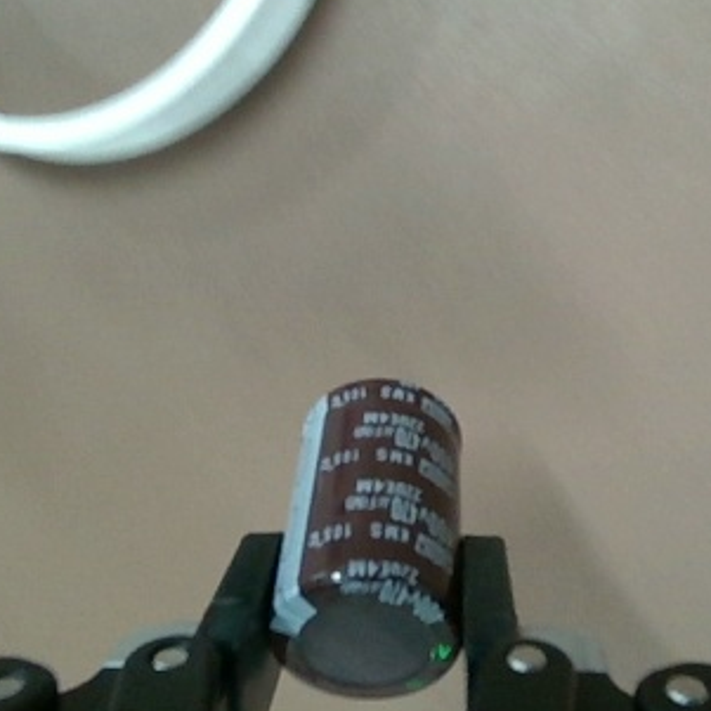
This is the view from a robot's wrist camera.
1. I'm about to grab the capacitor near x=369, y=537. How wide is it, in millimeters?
28 millimeters
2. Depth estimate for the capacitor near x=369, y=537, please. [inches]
5.4 inches
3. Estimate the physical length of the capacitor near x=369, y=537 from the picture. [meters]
0.052 meters
